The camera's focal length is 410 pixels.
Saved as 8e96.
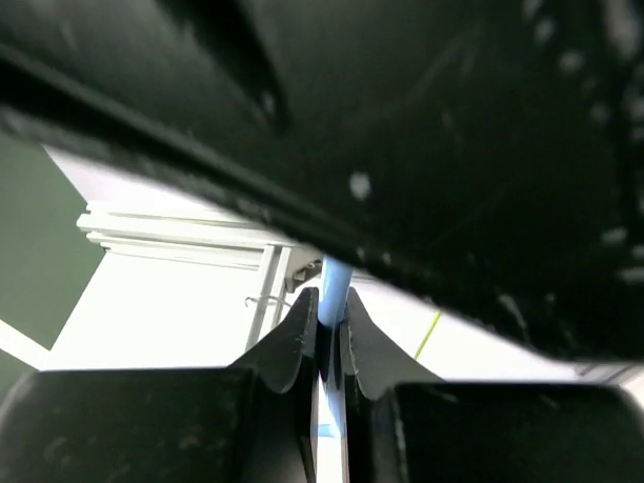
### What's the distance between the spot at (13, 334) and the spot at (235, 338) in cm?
155.1 centimetres.

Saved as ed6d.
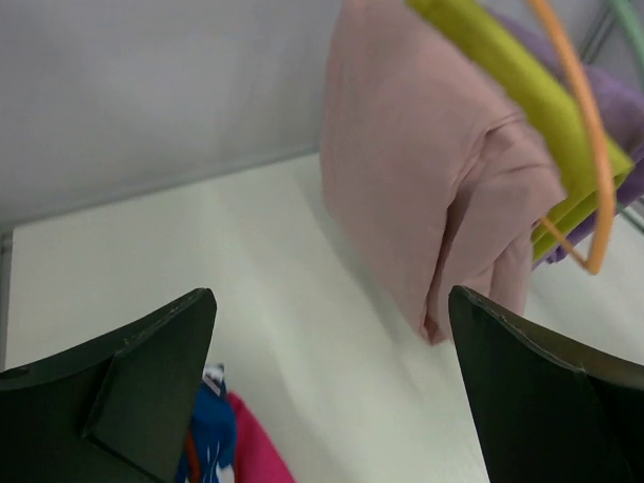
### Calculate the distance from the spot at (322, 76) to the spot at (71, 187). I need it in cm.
44.5 centimetres.

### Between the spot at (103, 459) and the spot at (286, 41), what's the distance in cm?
62.8 centimetres.

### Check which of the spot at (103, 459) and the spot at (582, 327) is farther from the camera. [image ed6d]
The spot at (582, 327).

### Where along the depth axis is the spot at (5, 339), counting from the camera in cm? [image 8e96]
171.7 centimetres.

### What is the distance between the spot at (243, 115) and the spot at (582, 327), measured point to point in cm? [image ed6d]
60.0 centimetres.

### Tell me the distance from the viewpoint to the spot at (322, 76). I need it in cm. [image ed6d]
67.6 centimetres.

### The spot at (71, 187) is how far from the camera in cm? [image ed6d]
66.0 centimetres.

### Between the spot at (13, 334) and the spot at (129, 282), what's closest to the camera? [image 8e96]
The spot at (129, 282).

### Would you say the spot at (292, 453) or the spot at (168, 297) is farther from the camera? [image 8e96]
The spot at (168, 297).

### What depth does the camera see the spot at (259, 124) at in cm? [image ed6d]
70.2 centimetres.

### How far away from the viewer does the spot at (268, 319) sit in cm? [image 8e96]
40.1 centimetres.

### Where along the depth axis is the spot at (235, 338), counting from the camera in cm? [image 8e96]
72.8 centimetres.

